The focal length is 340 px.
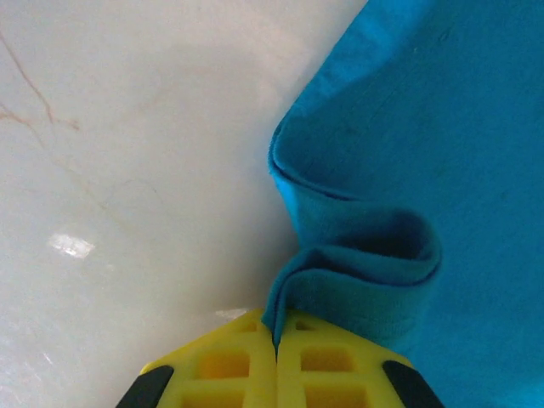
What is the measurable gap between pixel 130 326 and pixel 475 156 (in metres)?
0.113

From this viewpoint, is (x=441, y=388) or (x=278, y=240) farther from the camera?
(x=441, y=388)

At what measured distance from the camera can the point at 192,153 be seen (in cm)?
8.5

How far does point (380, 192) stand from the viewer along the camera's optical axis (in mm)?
95

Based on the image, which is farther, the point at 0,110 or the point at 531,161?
the point at 531,161

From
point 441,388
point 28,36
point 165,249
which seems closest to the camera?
point 28,36

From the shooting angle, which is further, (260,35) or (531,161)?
(531,161)

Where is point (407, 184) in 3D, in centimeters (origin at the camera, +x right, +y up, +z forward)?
(3.9, 0.6, 9.6)

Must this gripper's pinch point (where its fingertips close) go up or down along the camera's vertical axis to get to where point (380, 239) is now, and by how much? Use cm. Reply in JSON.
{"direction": "up", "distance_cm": 2.5}

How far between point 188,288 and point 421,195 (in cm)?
7.3

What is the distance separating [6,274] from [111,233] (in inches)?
1.10

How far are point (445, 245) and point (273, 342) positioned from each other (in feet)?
0.216

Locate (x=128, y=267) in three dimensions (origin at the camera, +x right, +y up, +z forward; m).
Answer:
(-0.039, -0.017, 0.090)

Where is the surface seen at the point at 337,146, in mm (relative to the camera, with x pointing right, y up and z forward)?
(17, 15, 89)

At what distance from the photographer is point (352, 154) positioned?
0.090 meters

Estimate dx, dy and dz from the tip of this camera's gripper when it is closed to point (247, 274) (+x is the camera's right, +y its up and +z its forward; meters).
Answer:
(-0.009, 0.014, 0.005)

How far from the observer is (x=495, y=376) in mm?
128

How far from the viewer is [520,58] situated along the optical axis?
91mm

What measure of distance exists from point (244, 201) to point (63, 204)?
0.148 ft

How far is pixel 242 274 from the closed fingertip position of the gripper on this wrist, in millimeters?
18

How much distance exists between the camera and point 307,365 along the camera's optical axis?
0.233ft

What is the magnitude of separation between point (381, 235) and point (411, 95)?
3.8 centimetres

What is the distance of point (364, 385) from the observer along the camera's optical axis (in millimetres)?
57

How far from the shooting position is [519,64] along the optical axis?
3.59 inches

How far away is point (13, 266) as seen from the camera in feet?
0.275

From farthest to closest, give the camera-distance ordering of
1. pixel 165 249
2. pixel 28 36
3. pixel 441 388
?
pixel 441 388 > pixel 165 249 > pixel 28 36

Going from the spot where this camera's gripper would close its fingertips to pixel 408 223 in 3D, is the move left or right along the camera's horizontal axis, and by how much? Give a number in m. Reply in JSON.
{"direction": "right", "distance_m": 0.036}
